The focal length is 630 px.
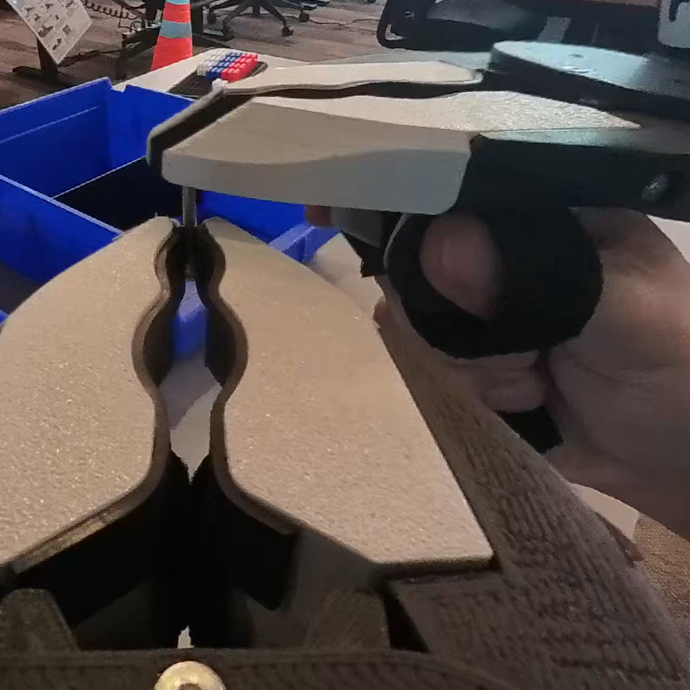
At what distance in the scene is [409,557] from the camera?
0.070m

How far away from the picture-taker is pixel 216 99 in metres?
0.120

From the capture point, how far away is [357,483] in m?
0.076

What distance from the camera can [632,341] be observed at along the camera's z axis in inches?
6.55

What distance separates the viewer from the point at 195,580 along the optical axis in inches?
11.32

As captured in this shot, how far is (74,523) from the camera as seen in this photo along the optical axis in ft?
0.211

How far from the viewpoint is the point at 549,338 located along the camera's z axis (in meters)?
0.149

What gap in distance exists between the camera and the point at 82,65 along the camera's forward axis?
3.133 meters

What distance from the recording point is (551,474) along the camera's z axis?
0.273 ft
